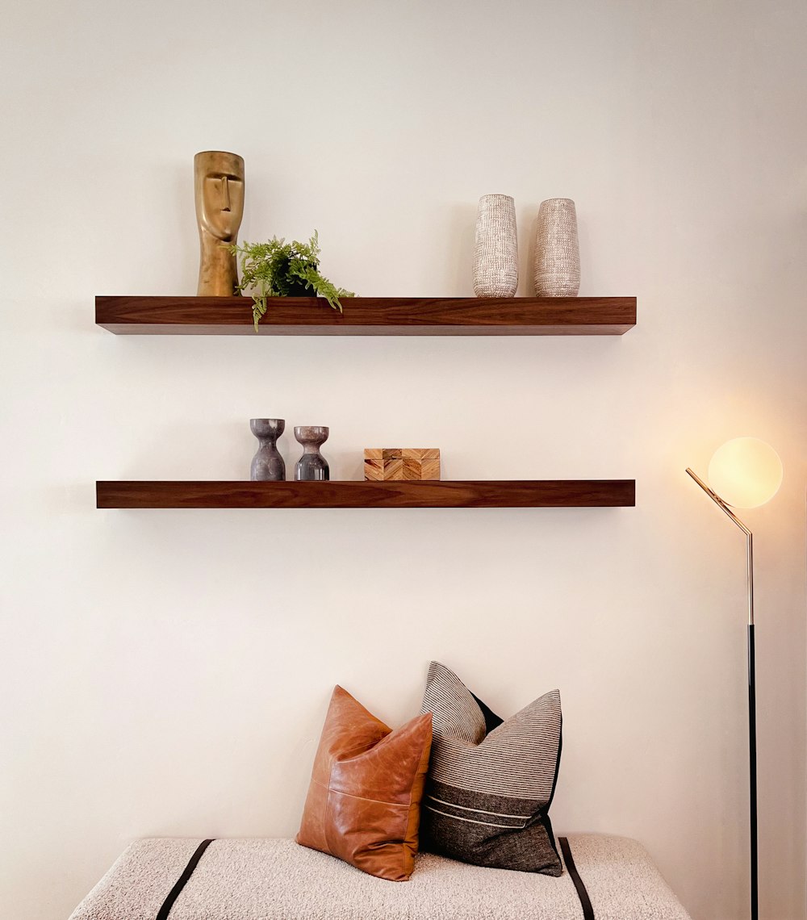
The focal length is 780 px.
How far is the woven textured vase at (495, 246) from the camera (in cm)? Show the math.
Opposite edges: (495, 194), (495, 298)
True span ≈ 26.7 cm
Span in pixels = 298 - 194 = 104 px
Depth = focal length * true span / span in pixels = 780 * 26.7 / 104 = 200.2 cm
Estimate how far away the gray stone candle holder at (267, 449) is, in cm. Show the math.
Opposite edges: (267, 418), (268, 481)
True span ≈ 16.3 cm
Span in pixels = sqrt((268 - 267)^2 + (481 - 418)^2) = 63 px
Depth = focal length * true span / span in pixels = 780 * 16.3 / 63 = 201.8 cm
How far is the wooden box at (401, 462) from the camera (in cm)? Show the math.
Opposite edges: (363, 465), (440, 464)
True span ≈ 19.8 cm
Span in pixels = sqrt((440 - 363)^2 + (465 - 464)^2) = 77 px
Depth = focal length * true span / span in pixels = 780 * 19.8 / 77 = 200.6 cm
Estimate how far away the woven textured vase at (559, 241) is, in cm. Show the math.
Opposite edges: (556, 198), (556, 297)
True span ≈ 25.6 cm
Span in pixels = 297 - 198 = 99 px
Depth = focal length * true span / span in pixels = 780 * 25.6 / 99 = 201.7 cm
